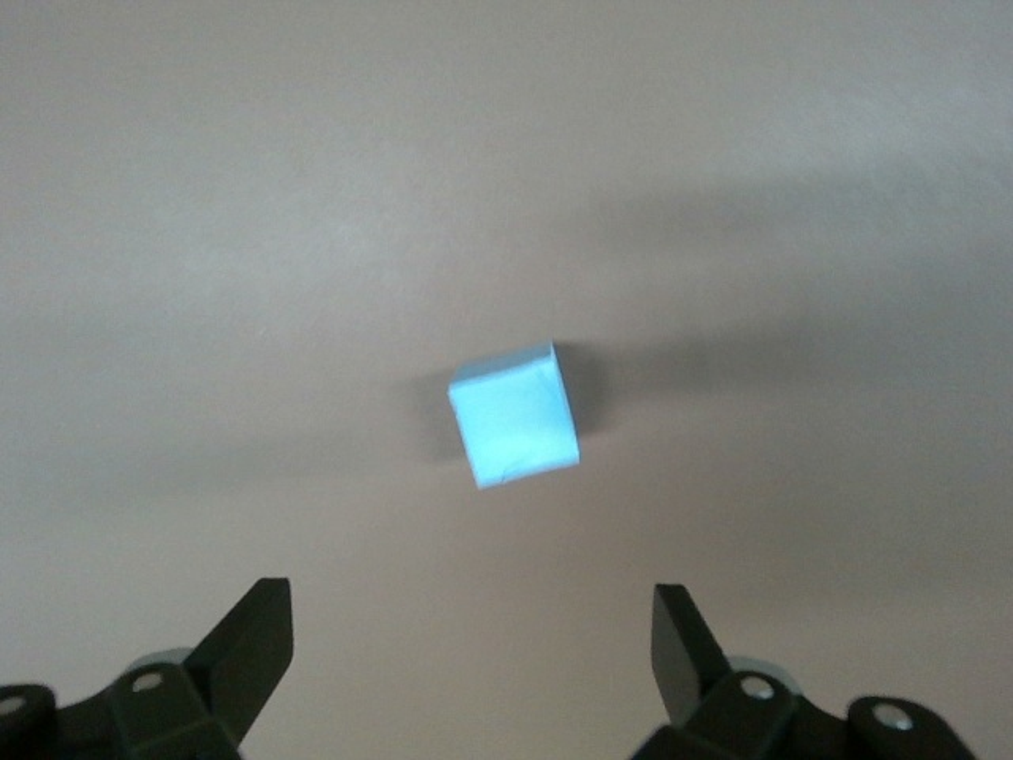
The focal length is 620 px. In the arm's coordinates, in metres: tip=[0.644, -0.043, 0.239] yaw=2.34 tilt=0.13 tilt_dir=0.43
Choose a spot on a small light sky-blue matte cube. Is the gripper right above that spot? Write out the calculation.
Small light sky-blue matte cube: at (508, 399)
Going straight down, the gripper lands at: (505, 436)
Gap right in the image ≈ 0.003 m
Gap up in the image ≈ 0.021 m
Image right, in the arm's axes = (cos(yaw), sin(yaw)) = (cos(2.34), sin(2.34)) = (-0.696, 0.718)
Image up, in the arm's axes = (-sin(yaw), cos(yaw)) = (-0.718, -0.696)
Move = gap right × image right + gap up × image up = 0.003 × (-0.696, 0.718) + 0.021 × (-0.718, -0.696) = (-0.017, -0.012) m
Goal = tip + move = (0.644, -0.043) + (-0.017, -0.012) = (0.627, -0.055) m
Length of the move = √((-0.017)² + (-0.012)²) = 0.021 m
Lined up (within 0.02 m)? 0.021 ≥ 0.02, so no
